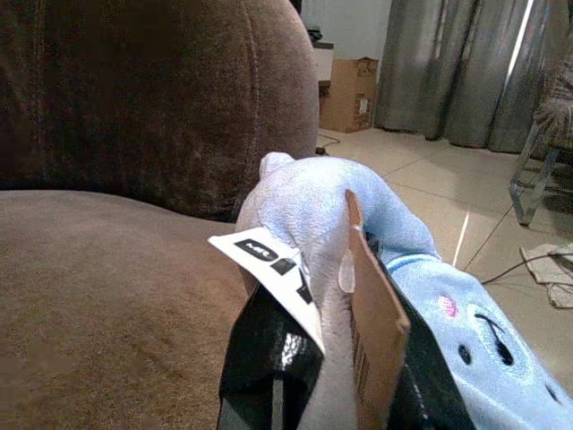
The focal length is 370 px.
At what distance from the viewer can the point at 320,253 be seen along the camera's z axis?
0.300 ft

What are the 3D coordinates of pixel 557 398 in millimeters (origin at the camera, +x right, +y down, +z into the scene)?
(76, 52, 103)

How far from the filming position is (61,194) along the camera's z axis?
0.432 metres

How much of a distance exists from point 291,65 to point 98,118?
0.236 metres

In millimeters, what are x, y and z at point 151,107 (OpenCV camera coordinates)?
(-146, -114, 383)

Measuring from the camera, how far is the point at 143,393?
171 mm

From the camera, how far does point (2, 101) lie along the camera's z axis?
1.367 ft

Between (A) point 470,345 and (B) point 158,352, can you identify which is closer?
(A) point 470,345

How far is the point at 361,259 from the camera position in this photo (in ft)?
0.263

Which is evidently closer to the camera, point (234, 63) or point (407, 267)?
point (407, 267)

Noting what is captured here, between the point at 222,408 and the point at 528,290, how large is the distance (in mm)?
1125

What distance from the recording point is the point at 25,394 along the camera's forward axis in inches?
6.32

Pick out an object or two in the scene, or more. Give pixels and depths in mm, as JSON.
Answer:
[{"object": "fabric", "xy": [313, 205], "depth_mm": 100}]

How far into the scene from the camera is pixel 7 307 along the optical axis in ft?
0.673

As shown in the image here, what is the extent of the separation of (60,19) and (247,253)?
47.2 centimetres

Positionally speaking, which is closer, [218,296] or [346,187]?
[346,187]

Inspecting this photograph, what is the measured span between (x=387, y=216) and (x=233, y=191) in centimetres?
27.0

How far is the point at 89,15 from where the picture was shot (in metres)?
0.400
